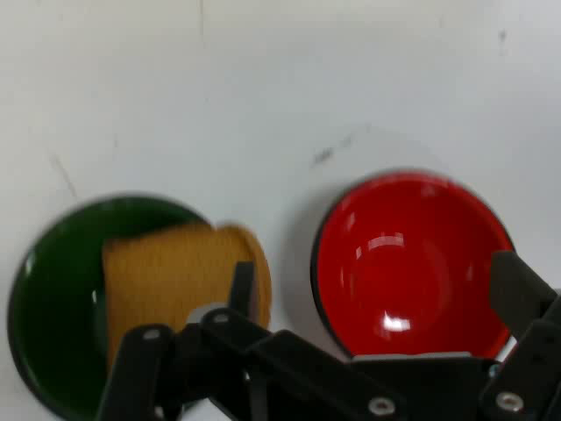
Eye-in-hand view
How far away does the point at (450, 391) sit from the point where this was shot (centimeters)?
approx. 10.6 centimeters

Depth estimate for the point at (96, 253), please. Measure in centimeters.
approx. 31.1 centimeters

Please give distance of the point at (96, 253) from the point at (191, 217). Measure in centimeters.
approx. 5.8 centimeters

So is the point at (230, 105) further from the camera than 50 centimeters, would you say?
nope

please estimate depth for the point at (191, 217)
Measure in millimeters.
approx. 322 millimeters

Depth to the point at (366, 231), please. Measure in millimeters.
approx. 337 millimeters

